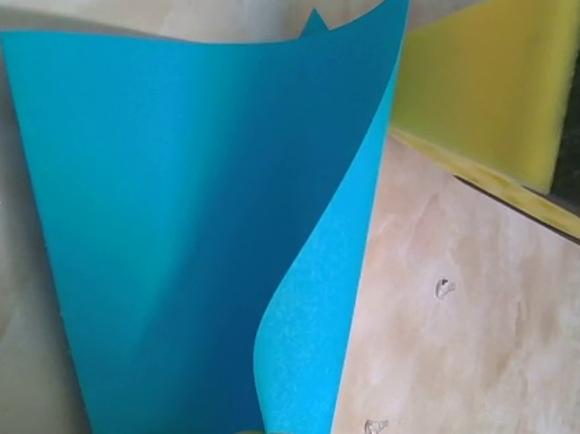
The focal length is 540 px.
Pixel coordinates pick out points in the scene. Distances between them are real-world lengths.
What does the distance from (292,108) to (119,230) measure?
39 mm

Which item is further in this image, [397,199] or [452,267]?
[452,267]

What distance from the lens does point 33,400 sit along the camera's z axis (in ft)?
0.245

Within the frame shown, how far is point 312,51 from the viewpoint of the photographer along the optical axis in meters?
0.103

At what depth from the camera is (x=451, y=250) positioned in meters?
0.181

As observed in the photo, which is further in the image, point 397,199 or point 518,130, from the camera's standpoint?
point 397,199

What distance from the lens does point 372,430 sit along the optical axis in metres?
0.145

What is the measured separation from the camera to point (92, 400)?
0.082 metres

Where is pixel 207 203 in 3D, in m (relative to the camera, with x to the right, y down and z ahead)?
(-0.015, -0.002, 0.096)

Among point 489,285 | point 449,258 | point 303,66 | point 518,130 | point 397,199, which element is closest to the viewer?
point 518,130

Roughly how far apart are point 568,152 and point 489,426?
6.39 inches

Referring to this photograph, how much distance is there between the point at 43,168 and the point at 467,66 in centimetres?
6.7

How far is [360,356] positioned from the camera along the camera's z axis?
0.140 m

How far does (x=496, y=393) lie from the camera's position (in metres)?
0.213

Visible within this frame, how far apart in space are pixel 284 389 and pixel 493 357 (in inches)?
5.61

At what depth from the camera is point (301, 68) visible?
0.103 meters

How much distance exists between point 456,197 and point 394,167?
0.133ft

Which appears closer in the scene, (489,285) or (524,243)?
(489,285)

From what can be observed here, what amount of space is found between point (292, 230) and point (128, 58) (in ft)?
0.130

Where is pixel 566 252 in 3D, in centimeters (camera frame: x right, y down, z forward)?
(14.3, 1.9, 28.4)

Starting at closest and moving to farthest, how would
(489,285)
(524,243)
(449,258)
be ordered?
(449,258) < (489,285) < (524,243)

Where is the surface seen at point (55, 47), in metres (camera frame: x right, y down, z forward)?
(-0.033, -0.024, 0.077)

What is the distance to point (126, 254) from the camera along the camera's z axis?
85 mm
